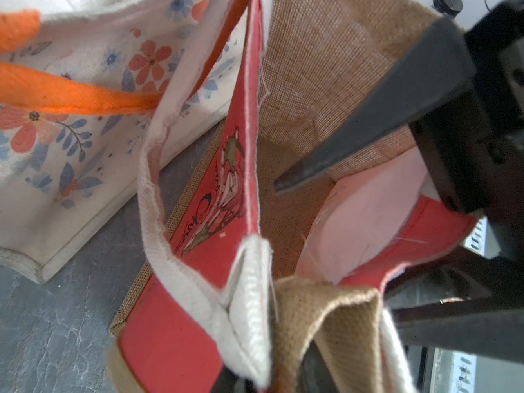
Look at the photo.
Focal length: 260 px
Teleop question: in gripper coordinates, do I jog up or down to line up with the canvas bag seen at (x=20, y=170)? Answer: up
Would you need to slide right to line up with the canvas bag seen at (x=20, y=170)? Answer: no
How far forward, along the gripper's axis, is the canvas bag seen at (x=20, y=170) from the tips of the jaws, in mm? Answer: 95
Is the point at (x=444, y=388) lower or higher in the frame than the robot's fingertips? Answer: lower
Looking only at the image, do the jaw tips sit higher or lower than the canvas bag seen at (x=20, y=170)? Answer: lower
